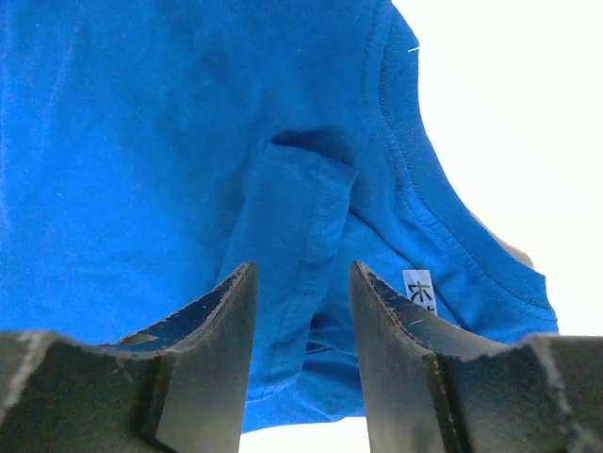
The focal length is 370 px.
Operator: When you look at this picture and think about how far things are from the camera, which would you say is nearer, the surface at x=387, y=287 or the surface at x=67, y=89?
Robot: surface at x=387, y=287
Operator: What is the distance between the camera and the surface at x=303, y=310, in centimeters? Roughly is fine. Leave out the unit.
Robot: 23
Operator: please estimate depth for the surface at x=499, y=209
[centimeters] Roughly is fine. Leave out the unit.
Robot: 19
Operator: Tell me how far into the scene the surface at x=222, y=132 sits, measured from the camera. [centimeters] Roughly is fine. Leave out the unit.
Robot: 21
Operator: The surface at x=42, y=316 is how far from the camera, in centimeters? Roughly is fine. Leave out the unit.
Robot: 33
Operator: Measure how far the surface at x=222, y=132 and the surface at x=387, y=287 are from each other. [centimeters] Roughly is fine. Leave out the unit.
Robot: 14
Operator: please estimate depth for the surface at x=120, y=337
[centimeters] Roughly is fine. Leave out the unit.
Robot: 31
